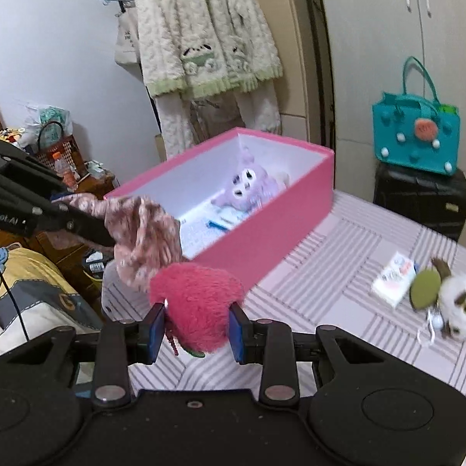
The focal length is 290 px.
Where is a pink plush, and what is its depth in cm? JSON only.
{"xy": [198, 294], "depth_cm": 13.8}
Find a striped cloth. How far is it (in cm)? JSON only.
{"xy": [322, 283], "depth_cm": 33.6}
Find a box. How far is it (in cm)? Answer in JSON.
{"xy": [184, 182], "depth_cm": 47.5}
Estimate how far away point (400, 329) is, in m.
0.26
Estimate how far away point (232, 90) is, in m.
1.00
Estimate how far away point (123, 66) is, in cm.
126.1
